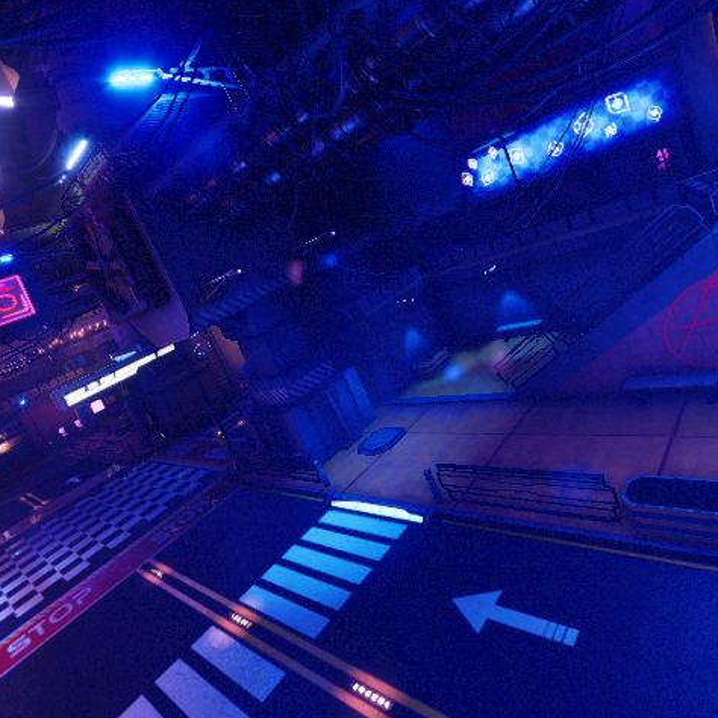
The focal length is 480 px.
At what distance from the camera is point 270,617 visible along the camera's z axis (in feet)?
45.9

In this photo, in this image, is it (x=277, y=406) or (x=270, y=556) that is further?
(x=277, y=406)

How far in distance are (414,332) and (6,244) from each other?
24.6 m

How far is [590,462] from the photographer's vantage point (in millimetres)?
13486

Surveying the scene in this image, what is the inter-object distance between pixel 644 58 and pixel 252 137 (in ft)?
65.8

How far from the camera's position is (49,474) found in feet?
143

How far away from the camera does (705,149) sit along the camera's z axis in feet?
66.6

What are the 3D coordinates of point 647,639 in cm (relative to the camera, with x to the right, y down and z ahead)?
(510, 489, 885)

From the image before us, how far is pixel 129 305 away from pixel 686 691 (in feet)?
63.3

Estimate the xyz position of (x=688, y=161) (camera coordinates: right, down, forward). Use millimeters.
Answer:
(16272, -9776, 22205)

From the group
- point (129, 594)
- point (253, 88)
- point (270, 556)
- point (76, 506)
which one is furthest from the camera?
point (76, 506)

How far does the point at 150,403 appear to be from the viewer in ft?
127

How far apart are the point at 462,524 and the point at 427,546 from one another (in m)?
1.12

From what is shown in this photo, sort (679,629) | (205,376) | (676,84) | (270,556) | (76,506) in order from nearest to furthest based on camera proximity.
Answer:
(679,629), (270,556), (676,84), (76,506), (205,376)

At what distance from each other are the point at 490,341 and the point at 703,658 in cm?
1885

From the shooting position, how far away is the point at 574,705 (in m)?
8.50

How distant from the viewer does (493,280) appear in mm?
24206

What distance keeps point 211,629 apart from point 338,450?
27.7 feet

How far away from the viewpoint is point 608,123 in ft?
74.8

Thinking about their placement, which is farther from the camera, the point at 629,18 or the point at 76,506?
the point at 76,506

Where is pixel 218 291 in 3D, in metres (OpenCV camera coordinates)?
(-5.21, -2.61, 18.28)

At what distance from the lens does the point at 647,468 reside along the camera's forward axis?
12.3m

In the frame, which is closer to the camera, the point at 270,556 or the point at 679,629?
the point at 679,629
